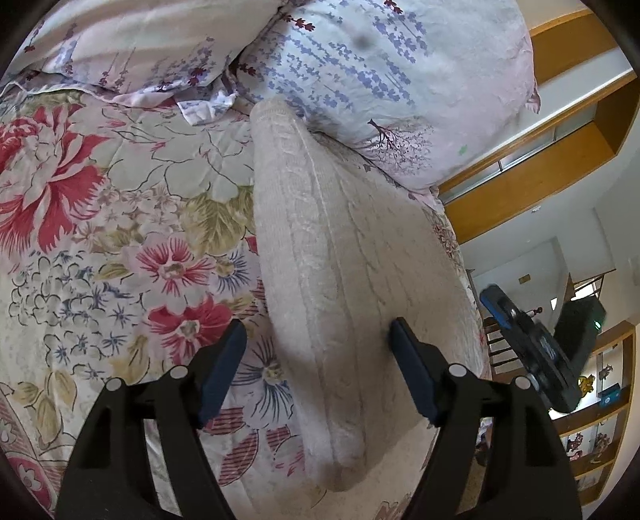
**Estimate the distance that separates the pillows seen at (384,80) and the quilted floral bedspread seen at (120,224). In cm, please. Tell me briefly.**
Around 26.0 centimeters.

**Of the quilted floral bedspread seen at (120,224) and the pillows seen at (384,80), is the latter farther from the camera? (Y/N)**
Y

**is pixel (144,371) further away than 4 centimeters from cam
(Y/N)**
Y

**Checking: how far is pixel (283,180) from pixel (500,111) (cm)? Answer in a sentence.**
It's about 38.6 centimeters.

